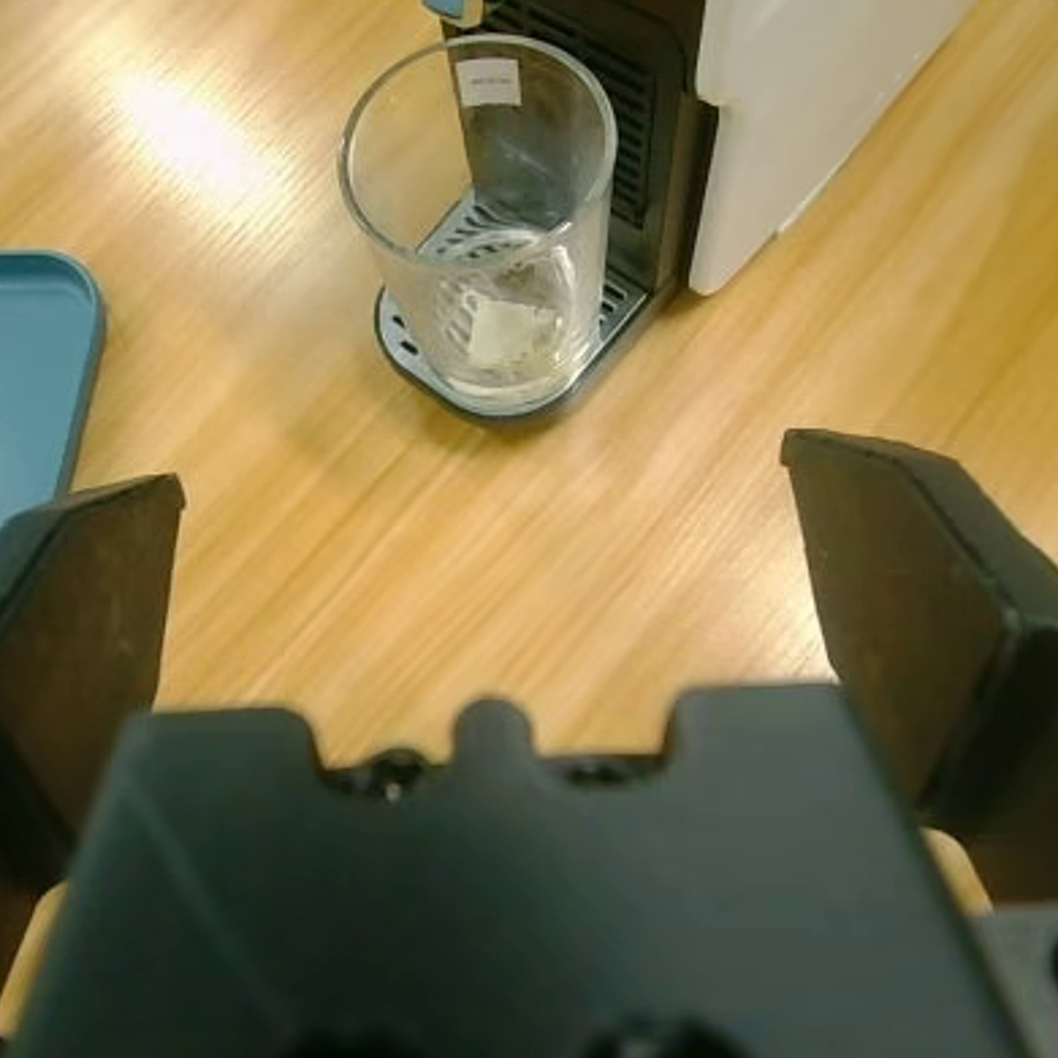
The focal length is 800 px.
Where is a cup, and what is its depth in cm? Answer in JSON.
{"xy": [522, 210], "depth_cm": 28.2}
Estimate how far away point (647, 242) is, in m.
0.26
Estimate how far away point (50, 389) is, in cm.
32.8
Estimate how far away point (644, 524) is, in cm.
28.2
